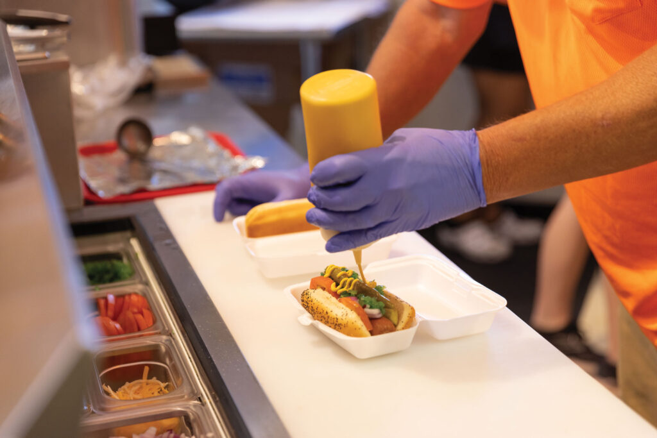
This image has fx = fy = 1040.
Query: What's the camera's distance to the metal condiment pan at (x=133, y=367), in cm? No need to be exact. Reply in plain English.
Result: Along the camera's viewing axis, the metal condiment pan at (x=133, y=367) is 105 centimeters out.
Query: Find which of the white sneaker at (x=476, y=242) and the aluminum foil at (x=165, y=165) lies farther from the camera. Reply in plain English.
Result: Comparing the white sneaker at (x=476, y=242) with the aluminum foil at (x=165, y=165), the object at greater depth is the white sneaker.
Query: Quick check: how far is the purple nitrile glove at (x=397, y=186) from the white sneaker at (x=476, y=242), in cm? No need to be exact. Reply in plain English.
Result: The direct distance between the purple nitrile glove at (x=397, y=186) and the white sneaker at (x=476, y=242) works out to 175 centimeters.
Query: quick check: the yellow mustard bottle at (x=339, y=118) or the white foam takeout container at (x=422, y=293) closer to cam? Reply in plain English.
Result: Comparing how far the yellow mustard bottle at (x=339, y=118) and the white foam takeout container at (x=422, y=293) are from the camera, the nearer is the yellow mustard bottle.
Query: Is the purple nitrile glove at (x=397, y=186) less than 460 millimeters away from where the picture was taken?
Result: No.
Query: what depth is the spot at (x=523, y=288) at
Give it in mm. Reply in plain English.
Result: Along the camera's viewing axis, the spot at (x=523, y=288) is 2429 millimeters out.
